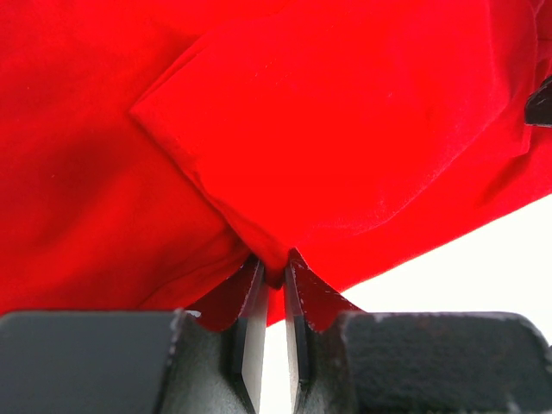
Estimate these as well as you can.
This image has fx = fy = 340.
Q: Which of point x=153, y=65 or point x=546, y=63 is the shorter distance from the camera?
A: point x=153, y=65
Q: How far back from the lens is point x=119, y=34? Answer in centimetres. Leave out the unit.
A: 11.4
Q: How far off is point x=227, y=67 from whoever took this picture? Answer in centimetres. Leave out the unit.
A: 12.7
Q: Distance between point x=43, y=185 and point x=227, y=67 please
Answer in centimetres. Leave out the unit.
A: 7.8
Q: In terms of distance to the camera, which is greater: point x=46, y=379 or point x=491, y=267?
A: point x=491, y=267
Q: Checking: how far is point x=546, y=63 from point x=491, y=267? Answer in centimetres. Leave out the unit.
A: 11.9
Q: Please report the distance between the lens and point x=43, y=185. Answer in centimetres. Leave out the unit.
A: 11.6
